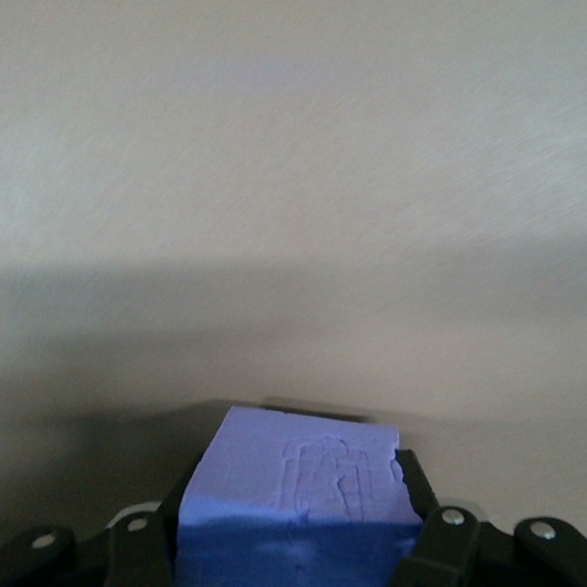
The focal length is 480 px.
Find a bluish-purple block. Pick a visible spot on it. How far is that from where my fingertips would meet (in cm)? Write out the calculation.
Where the fingertips would meet: pixel (306, 467), depth ≈ 16.4 cm
Bluish-purple block: pixel (295, 500), depth ≈ 11.7 cm
Forward = object depth - fingertip depth = 11.7 - 16.4 = -4.7 cm
Right of the fingertips ≈ 0.0 cm
Down from the fingertips ≈ -0.9 cm
Total distance = √(forward² + right² + down²) = √((-4.7)² + 0.0² + (-0.9)²) = 4.8 cm
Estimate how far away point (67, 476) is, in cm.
18.6
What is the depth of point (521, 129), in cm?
17.3
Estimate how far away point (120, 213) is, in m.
0.17
